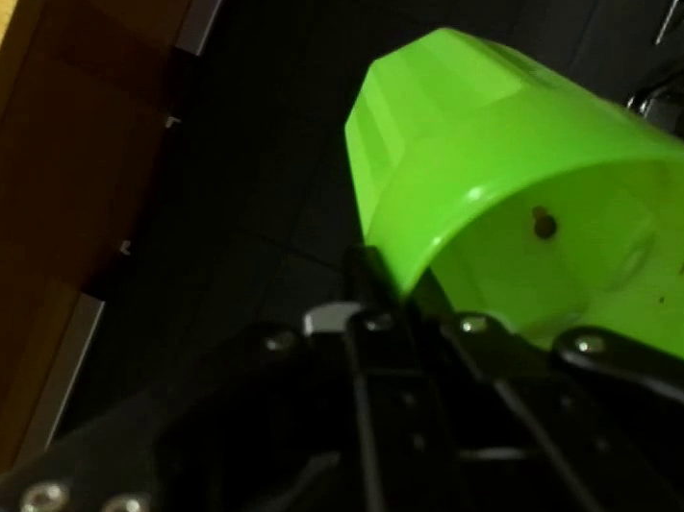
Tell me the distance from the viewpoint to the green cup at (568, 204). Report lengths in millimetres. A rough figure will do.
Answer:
Approx. 209 mm.
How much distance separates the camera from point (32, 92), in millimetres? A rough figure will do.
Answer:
Approx. 299 mm.
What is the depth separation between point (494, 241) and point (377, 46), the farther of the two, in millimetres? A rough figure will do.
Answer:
Approx. 319 mm.
